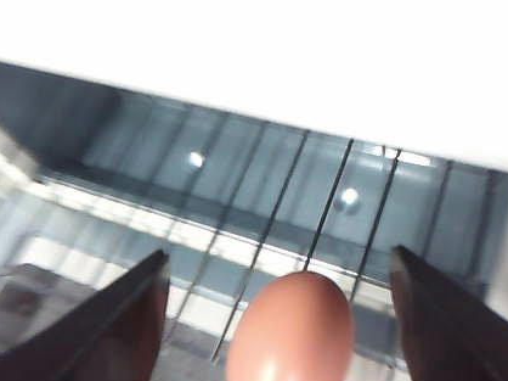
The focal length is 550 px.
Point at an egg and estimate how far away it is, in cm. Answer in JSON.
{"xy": [291, 343], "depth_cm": 14.0}
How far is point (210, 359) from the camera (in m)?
0.296
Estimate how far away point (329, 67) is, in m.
0.125
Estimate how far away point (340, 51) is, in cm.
12.7
